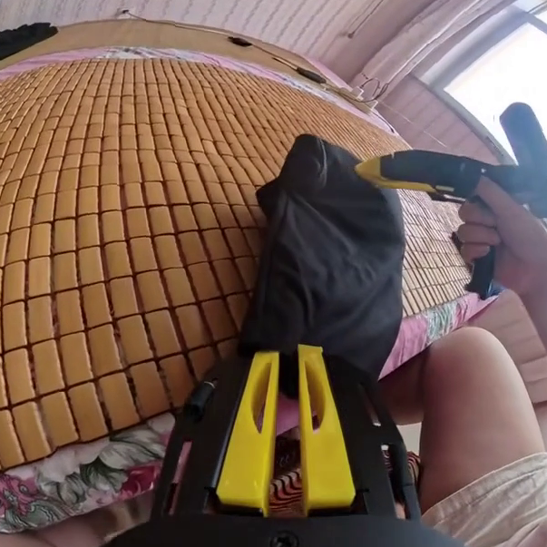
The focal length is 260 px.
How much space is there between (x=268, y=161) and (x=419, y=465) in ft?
1.976

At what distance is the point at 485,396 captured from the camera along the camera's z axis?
28.1 cm

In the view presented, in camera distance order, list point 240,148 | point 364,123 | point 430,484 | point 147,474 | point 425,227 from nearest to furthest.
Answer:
1. point 147,474
2. point 430,484
3. point 240,148
4. point 425,227
5. point 364,123

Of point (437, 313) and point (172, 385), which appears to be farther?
point (437, 313)

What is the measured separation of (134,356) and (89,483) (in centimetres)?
12.7

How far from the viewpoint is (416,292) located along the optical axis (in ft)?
1.587

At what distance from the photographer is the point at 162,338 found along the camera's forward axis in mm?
224

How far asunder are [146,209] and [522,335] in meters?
2.260

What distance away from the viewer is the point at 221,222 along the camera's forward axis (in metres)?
0.339

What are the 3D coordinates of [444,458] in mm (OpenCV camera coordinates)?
(256, 260, 252)

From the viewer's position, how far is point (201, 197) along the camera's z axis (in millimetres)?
351

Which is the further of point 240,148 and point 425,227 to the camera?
point 425,227

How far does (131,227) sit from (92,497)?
0.930 ft

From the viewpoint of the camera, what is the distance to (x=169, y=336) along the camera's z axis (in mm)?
228

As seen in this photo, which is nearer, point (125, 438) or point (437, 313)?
point (125, 438)

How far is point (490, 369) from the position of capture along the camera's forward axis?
12.30 inches

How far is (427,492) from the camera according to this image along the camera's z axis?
0.745ft

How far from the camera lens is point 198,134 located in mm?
449

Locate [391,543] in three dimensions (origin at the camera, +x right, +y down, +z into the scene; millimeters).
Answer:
(25, 55, 29)

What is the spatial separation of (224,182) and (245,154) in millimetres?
115

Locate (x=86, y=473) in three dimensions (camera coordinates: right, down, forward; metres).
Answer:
(-0.169, 0.154, 0.137)

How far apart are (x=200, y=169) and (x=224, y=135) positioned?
152 mm

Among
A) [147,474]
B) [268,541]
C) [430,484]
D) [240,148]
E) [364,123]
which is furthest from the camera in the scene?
[364,123]
